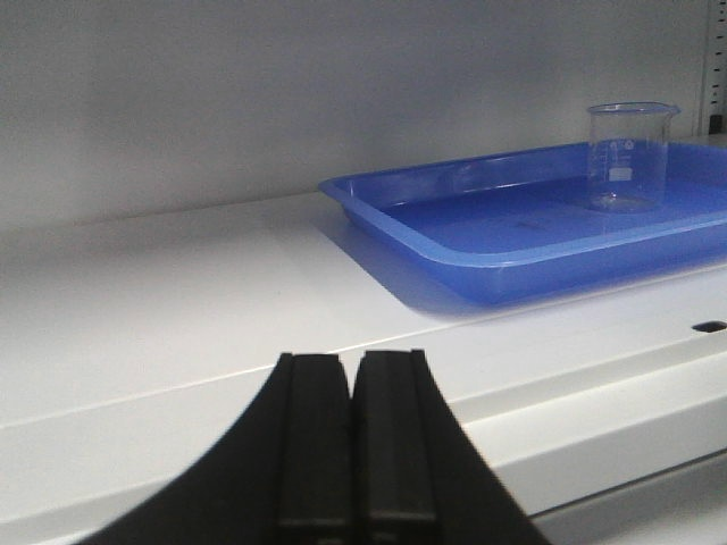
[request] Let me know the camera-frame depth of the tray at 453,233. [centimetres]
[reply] roughly 40 cm
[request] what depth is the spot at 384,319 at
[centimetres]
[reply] roughly 27 cm
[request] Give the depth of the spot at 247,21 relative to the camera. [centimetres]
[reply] roughly 53 cm
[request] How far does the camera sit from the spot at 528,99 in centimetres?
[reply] roughly 65 cm
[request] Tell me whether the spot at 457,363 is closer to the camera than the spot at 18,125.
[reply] yep
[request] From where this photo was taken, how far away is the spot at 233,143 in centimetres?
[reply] roughly 56 cm
